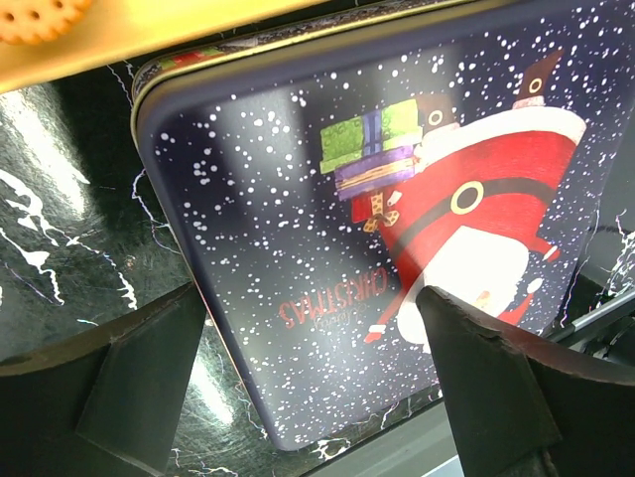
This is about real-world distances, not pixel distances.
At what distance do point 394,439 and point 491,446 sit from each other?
29.0cm

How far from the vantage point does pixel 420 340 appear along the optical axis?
0.17 m

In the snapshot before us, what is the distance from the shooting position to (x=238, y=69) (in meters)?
0.09

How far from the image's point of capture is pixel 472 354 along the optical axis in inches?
4.01

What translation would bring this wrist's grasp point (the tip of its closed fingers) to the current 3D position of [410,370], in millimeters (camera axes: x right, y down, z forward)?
(44, 39, 27)

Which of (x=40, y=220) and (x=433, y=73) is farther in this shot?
(x=40, y=220)

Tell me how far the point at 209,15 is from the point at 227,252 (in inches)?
3.27

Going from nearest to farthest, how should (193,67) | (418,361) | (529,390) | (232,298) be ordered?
(529,390), (193,67), (232,298), (418,361)

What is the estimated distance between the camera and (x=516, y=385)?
8.0 centimetres

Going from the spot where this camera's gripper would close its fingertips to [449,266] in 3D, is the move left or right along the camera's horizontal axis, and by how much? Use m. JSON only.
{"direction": "right", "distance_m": 0.052}

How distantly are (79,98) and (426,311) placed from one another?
0.471ft

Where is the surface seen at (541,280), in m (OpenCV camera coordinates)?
(0.102, 0.018, 0.177)

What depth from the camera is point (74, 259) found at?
0.16 m

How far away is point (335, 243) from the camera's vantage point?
0.397 feet

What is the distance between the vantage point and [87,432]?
0.07m

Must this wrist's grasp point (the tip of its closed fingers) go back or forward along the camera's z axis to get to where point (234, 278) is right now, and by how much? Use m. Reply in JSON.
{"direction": "back", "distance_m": 0.033}

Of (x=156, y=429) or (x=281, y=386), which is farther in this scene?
(x=281, y=386)

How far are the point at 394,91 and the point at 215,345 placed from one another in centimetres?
16.4

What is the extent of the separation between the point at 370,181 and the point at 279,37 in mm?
47

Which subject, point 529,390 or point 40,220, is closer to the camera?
point 529,390

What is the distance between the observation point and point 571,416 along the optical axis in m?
0.06

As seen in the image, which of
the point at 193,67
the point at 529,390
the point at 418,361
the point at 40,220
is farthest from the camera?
the point at 418,361

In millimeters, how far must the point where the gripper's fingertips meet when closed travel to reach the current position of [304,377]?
34

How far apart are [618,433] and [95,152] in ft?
0.54

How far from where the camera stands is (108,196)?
151 millimetres

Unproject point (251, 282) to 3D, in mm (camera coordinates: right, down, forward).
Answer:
(-21, 12, 119)

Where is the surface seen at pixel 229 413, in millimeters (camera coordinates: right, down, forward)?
(-57, 109, 244)
